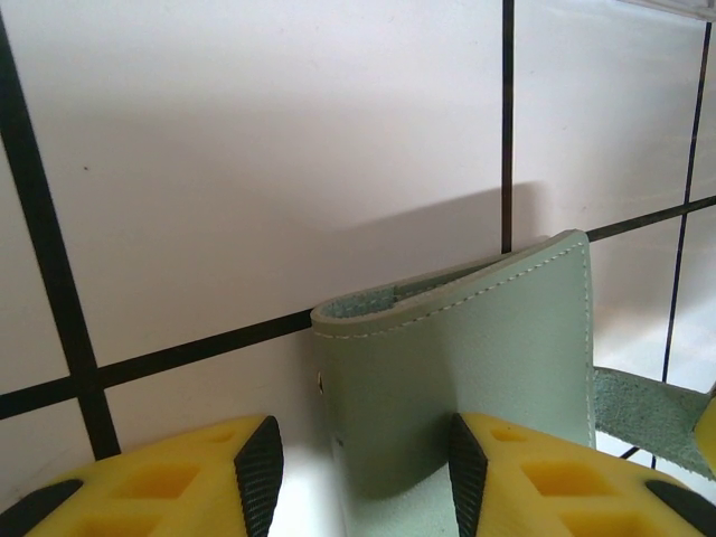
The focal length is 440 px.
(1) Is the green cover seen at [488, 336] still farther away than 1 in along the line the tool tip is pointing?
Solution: no
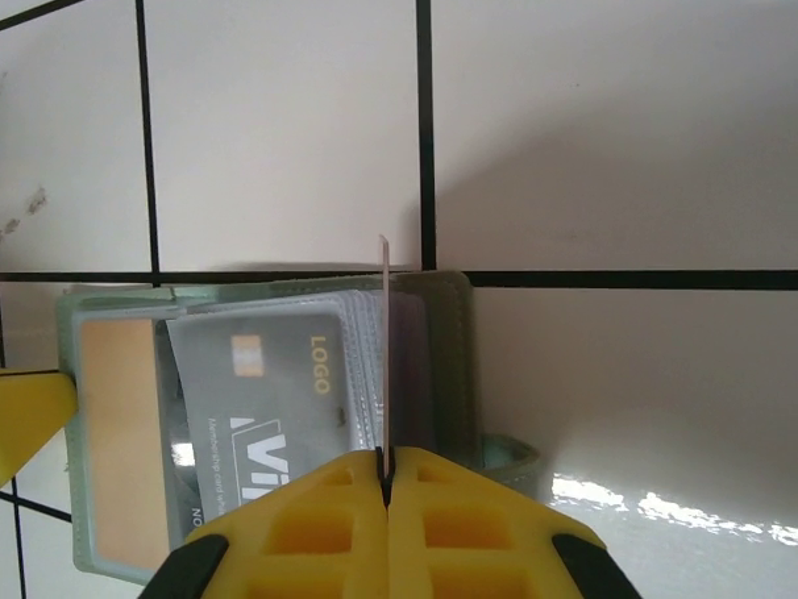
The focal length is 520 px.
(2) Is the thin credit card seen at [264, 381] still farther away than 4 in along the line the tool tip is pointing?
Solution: no
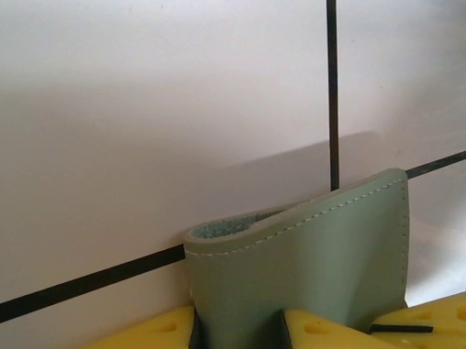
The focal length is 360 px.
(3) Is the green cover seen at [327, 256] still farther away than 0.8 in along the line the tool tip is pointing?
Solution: no
